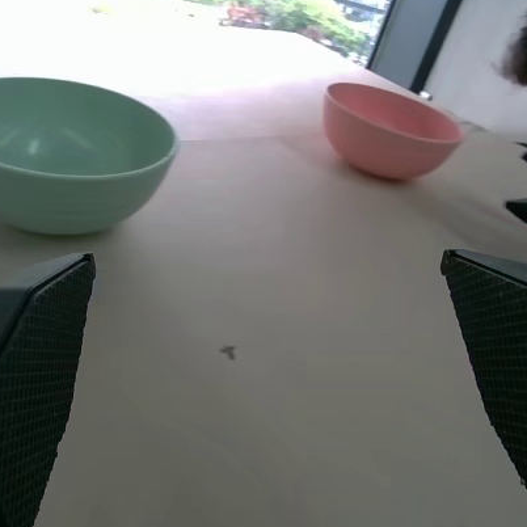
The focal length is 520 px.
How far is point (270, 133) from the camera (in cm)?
48.0
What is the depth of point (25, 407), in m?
0.069
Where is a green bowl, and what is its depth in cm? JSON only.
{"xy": [58, 156], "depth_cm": 32.5}
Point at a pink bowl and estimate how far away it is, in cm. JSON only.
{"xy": [390, 135], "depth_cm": 42.4}
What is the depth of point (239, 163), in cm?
41.2
